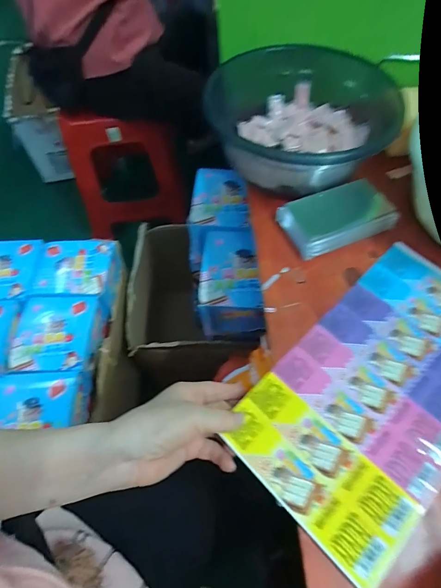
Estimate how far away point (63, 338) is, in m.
0.660
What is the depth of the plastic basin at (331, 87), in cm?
50.0
